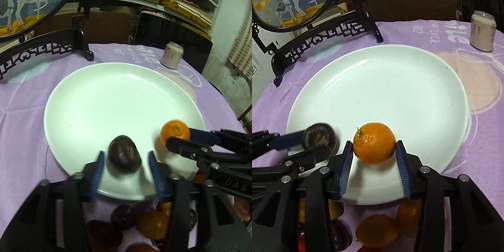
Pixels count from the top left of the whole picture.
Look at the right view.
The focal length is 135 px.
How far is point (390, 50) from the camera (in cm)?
23.4
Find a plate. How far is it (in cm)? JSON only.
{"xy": [377, 90], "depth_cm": 21.3}
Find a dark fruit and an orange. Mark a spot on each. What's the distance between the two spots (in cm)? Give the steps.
Dark fruit: pixel (320, 136), depth ≈ 15.0 cm
Orange: pixel (374, 143), depth ≈ 11.1 cm
Difference across the image ≈ 6.5 cm
Depth difference = 15.0 − 11.1 = 3.9 cm
Distance = √(difference across the image² + depth difference²) = √(6.5² + 3.9²) = 7.6 cm
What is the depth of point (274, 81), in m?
0.367
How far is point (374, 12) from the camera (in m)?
0.853
